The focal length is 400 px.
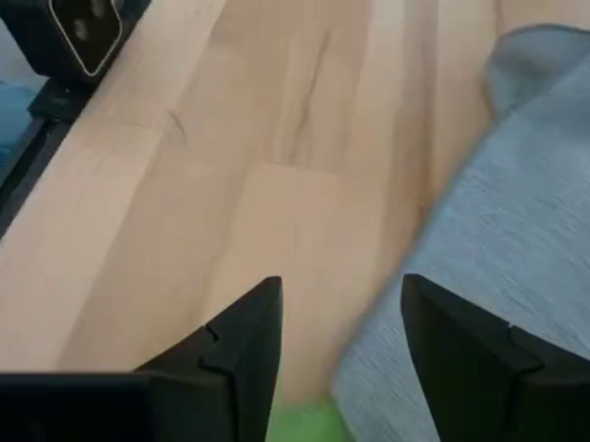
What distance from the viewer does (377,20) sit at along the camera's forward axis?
10.44 inches

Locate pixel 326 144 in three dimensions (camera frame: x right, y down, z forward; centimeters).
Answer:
(1.7, -4.1, 21.0)

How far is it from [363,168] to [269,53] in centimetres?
9.6

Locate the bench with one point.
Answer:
(215, 184)

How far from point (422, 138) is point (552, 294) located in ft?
0.332

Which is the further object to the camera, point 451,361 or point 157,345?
point 157,345

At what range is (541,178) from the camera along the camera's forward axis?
0.201m

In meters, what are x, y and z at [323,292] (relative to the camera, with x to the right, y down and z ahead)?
(0.013, 0.031, 0.172)

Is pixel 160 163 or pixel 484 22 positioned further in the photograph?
pixel 484 22

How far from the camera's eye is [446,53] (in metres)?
0.255

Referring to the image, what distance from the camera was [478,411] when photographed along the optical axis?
6.7 cm

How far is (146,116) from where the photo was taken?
0.208 meters

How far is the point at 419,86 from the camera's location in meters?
0.238

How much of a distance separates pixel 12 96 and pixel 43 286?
11.3 cm

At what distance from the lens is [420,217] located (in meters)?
0.194

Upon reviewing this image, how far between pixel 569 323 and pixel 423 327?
0.124m

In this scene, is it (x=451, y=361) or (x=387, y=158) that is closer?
(x=451, y=361)

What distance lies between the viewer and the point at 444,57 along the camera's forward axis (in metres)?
0.254
